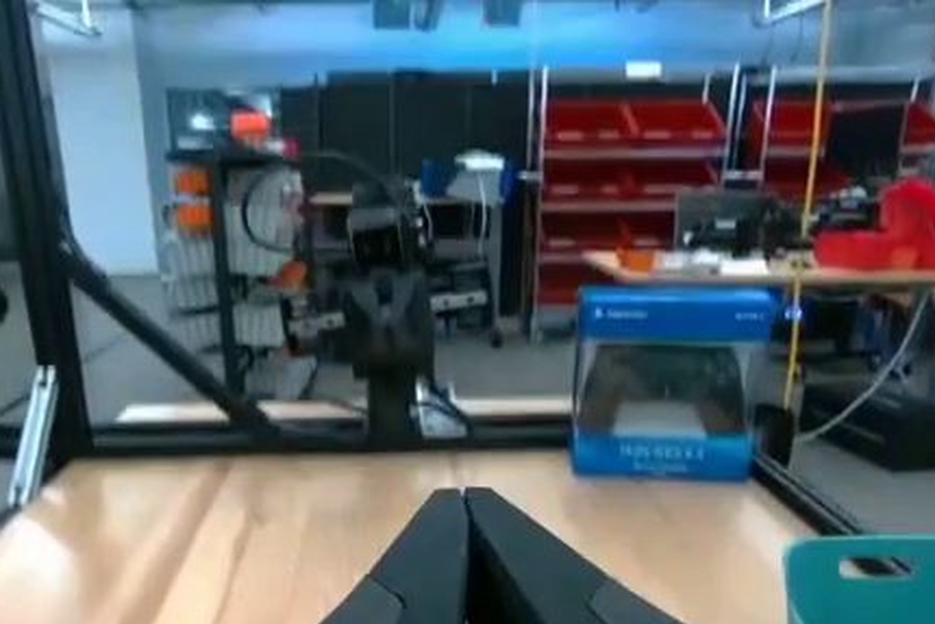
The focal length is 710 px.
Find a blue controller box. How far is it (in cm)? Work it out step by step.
Location: (670, 346)
Opposite edges: (669, 476), (677, 289)
Apparent size = sqrt((677 - 669)^2 + (476 - 289)^2) = 187 px
Real size ≈ 18.1 cm
Depth = focal length * real size / apparent size = 710 * 18.1 / 187 = 68.7 cm
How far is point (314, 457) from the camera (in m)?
0.76
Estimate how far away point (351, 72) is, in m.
3.92
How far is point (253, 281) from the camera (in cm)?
260.3
